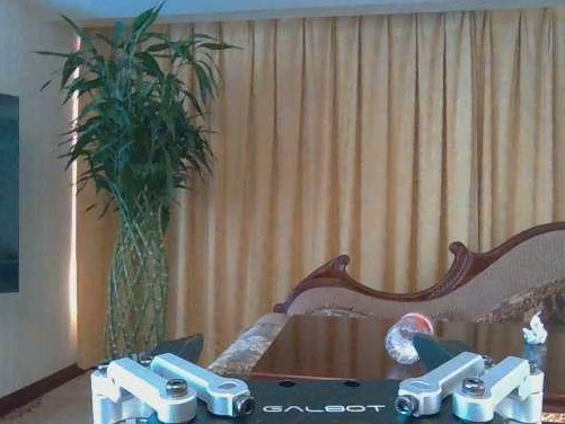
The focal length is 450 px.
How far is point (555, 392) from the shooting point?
0.578 metres

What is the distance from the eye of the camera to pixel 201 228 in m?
2.862

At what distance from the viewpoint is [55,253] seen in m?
2.777

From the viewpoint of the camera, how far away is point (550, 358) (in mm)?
720

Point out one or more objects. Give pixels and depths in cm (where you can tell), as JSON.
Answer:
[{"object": "bottle", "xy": [406, 336]}, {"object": "white scrap", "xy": [533, 329], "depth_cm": 80.7}]

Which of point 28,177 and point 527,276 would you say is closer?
point 527,276

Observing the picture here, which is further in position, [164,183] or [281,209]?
[281,209]

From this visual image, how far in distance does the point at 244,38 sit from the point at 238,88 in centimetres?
31.6

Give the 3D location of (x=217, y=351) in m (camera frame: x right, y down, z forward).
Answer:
(-0.412, 0.880, 2.758)

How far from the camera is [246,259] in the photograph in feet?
9.298

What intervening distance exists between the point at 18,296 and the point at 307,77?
2119mm

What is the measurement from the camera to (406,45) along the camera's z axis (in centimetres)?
273.7

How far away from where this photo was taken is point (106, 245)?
2.911 meters

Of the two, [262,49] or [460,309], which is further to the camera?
[262,49]

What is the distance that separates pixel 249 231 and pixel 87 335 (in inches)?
51.17

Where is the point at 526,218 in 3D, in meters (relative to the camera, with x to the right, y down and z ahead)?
(1.449, 0.037, 2.612)

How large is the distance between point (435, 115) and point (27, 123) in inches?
93.05

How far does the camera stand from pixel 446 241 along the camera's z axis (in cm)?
260.3
